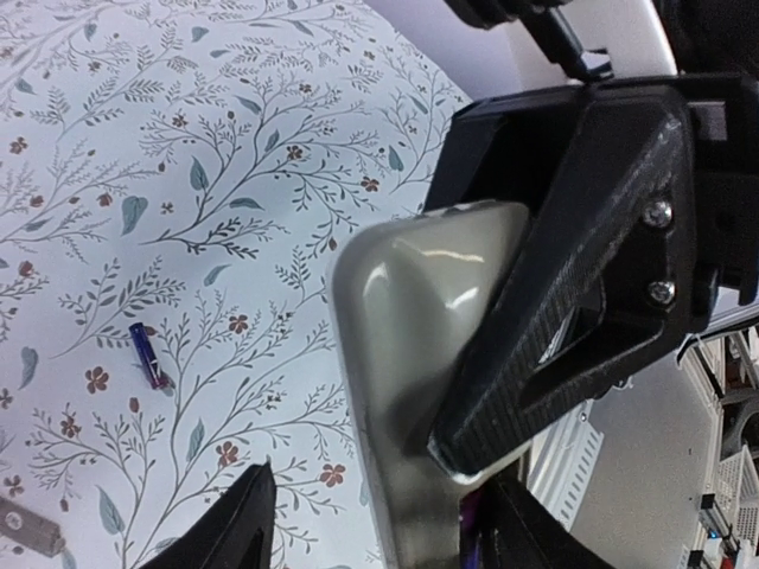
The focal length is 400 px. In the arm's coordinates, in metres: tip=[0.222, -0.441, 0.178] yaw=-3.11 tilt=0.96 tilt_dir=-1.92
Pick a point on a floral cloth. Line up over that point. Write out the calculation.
Floral cloth: pixel (198, 148)
Going straight down, the gripper lands at: (377, 487)
Error right in the picture ≈ -0.074 m
Error up in the picture ≈ 0.231 m
Picture right, in the arm's axes = (cos(yaw), sin(yaw)) = (cos(-3.11), sin(-3.11)) = (-1.000, -0.032)
Picture up, in the arm's axes = (-sin(yaw), cos(yaw)) = (0.032, -1.000)
Move = error right × picture right + error up × picture up = -0.074 × (-1.000, -0.032) + 0.231 × (0.032, -1.000) = (0.081, -0.229) m
Target = tip + move = (0.222, -0.441) + (0.081, -0.229) = (0.303, -0.670) m
Distance to move = √(0.081² + (-0.229)²) = 0.243 m
Lined up before moving (within 0.02 m)? 0.243 ≥ 0.02, so no
